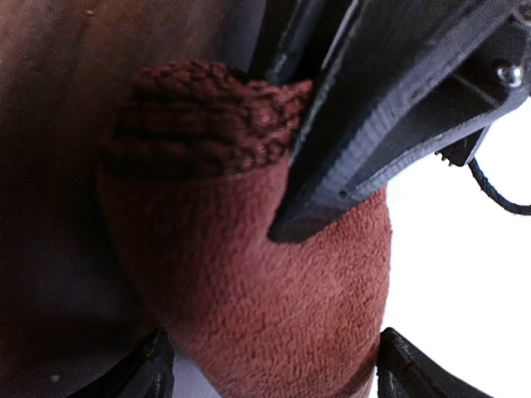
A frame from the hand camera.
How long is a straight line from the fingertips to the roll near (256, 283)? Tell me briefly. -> The distance from the fingertips to the roll near (256, 283) is 53 millimeters.
